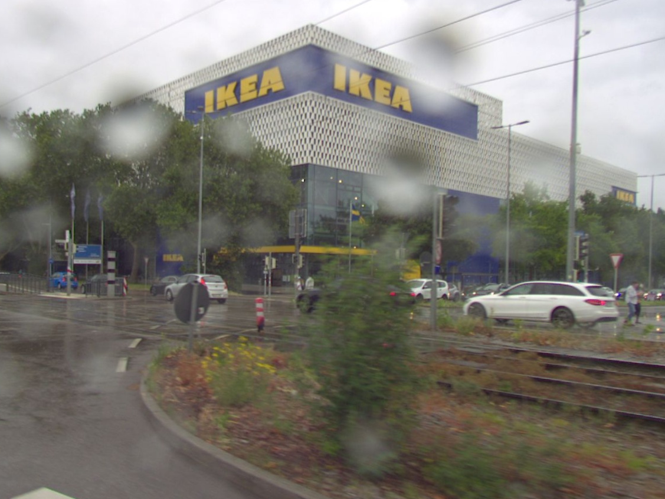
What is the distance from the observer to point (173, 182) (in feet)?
182

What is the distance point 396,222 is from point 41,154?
39.6m

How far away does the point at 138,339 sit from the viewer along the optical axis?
40.9 ft

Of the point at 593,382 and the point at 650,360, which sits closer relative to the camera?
the point at 593,382

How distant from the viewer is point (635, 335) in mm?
13394

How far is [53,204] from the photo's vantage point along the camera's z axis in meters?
71.8

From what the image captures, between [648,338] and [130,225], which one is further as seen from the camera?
[130,225]

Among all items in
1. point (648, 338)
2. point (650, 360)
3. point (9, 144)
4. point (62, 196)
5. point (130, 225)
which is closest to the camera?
point (650, 360)

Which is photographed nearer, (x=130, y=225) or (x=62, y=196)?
(x=130, y=225)

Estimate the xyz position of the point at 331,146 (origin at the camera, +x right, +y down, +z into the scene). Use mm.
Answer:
(-391, -12846, 76671)

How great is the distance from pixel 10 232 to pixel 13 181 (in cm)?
1719

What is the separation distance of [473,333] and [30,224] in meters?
70.3

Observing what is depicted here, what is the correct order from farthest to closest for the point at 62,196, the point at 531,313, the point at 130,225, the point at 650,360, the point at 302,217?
the point at 62,196 → the point at 130,225 → the point at 302,217 → the point at 531,313 → the point at 650,360

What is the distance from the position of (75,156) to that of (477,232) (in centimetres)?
4337

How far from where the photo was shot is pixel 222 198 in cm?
5205

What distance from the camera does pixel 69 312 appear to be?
3152 cm

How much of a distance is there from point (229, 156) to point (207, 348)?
44.8 metres

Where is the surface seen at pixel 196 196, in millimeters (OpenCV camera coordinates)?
(-12192, -4632, 51809)

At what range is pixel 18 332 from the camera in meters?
13.7

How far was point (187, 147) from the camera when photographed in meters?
54.4

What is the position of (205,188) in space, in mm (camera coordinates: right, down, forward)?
(-11647, -5488, 52705)

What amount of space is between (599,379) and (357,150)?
72943 mm

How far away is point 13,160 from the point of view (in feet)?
206
